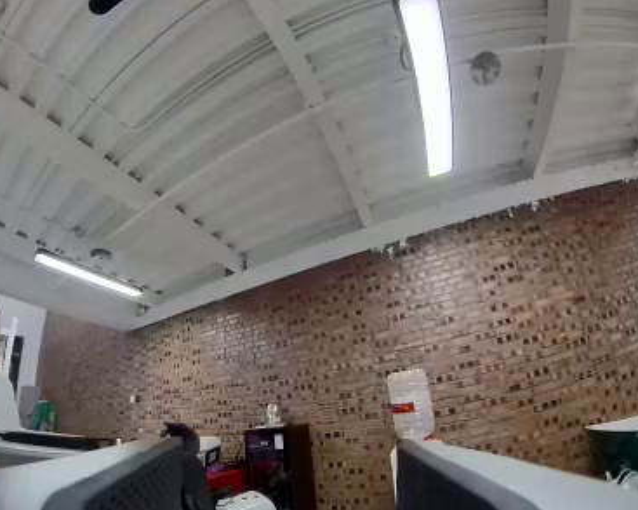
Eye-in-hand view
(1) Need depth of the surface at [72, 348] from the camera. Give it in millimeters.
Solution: 3821 millimeters
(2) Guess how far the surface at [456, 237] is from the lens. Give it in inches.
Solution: 87.6 inches
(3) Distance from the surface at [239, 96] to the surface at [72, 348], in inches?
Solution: 231.0 inches
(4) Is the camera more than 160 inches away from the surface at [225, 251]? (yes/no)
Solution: no
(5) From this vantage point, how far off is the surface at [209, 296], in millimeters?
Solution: 2913 millimeters
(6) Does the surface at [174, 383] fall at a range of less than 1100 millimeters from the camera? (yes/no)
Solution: no
